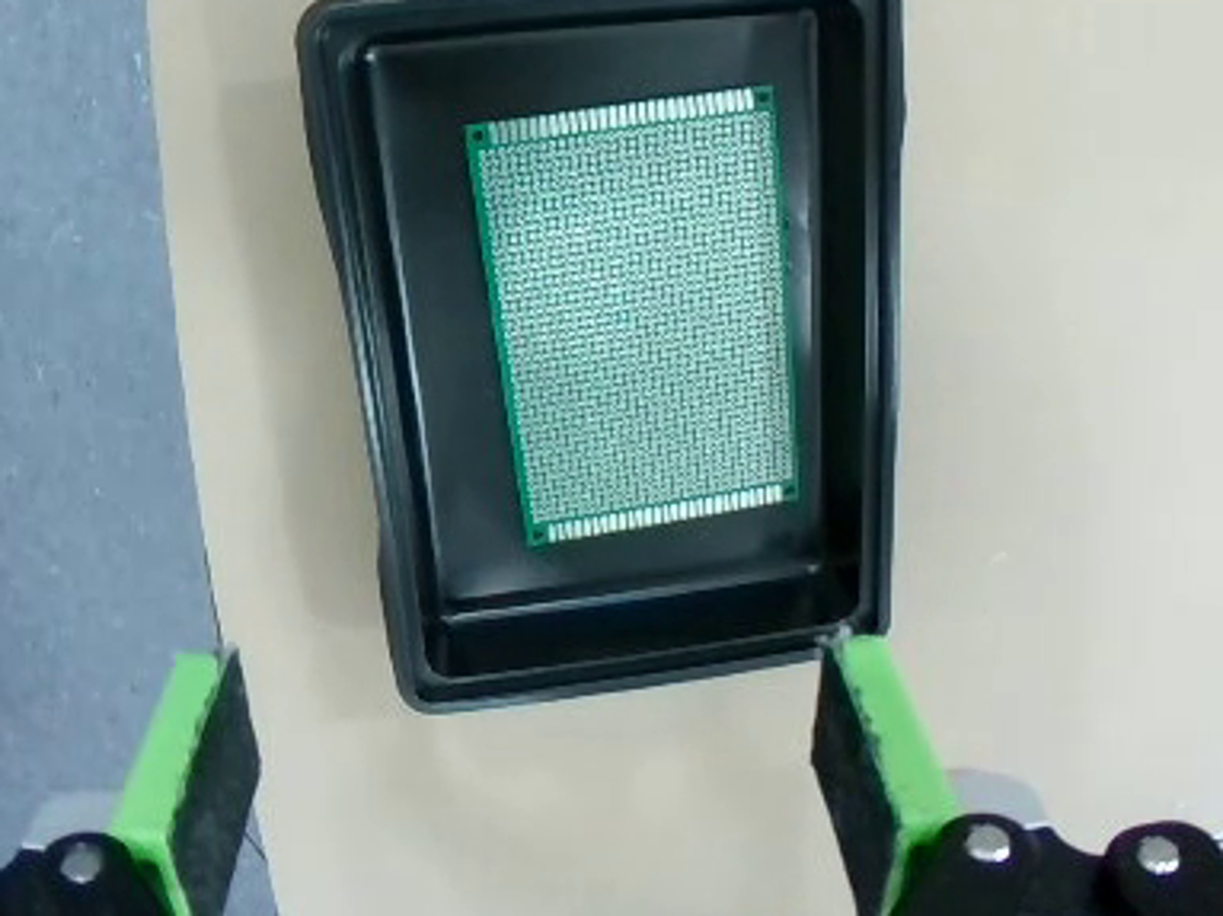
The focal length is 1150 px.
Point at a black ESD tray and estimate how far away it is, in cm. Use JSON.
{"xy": [493, 620], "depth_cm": 31.9}
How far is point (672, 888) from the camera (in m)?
0.37
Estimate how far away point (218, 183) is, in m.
0.28
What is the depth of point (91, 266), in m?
1.15
